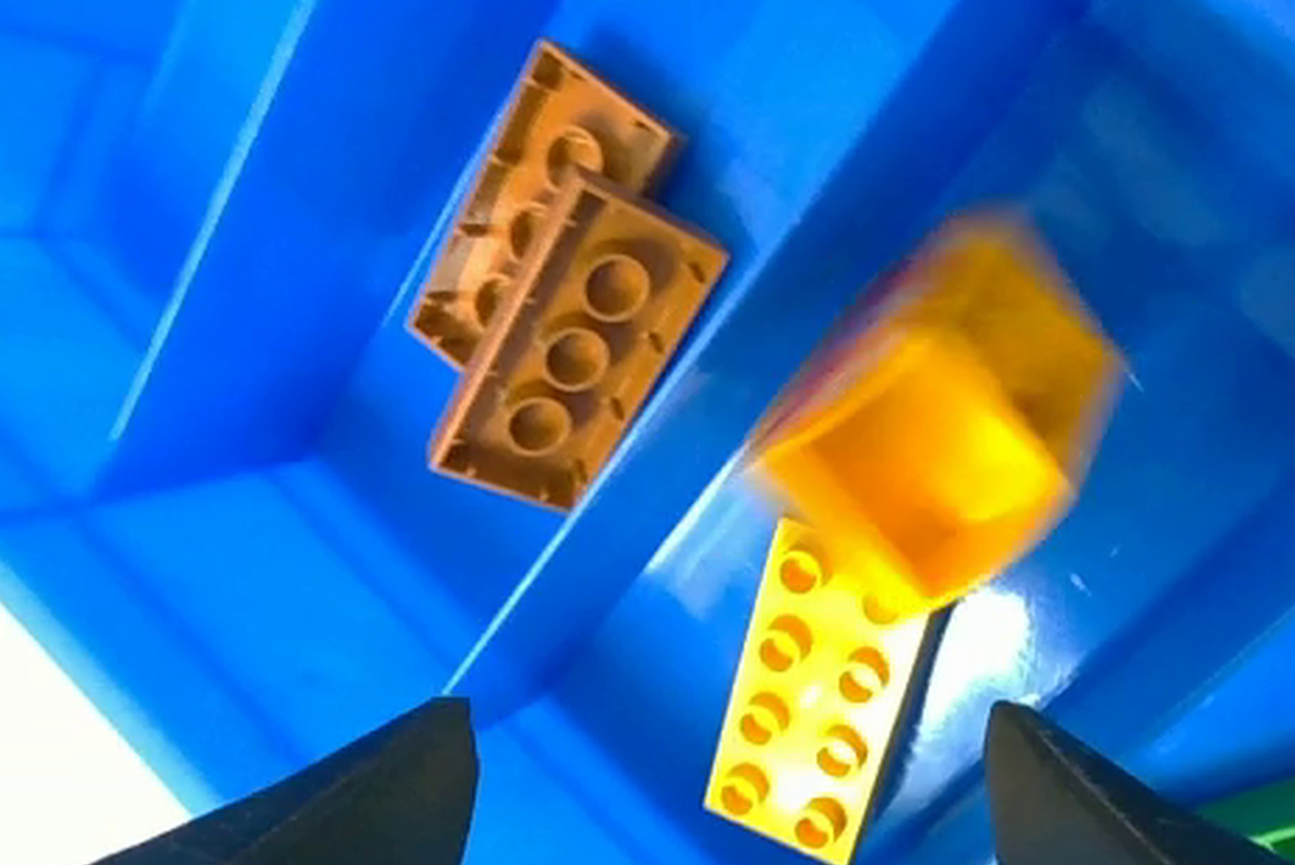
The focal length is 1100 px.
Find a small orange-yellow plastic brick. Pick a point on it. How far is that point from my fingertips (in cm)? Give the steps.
Where the fingertips would meet: at (725, 730), depth: about 14.9 cm
Small orange-yellow plastic brick: at (829, 664), depth: about 20.5 cm
Forward = object depth - fingertip depth = 20.5 - 14.9 = 5.6 cm
Right of the fingertips: about 1.7 cm
Down from the fingertips: about -0.5 cm
Distance = sqrt(forward^2 + right^2 + down^2) = sqrt(5.6^2 + 1.7^2 + (-0.5)^2) = 5.9 cm
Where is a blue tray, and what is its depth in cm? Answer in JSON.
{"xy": [163, 160], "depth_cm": 25.6}
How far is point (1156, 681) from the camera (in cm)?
16.6
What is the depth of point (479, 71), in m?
0.207
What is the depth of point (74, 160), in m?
0.251
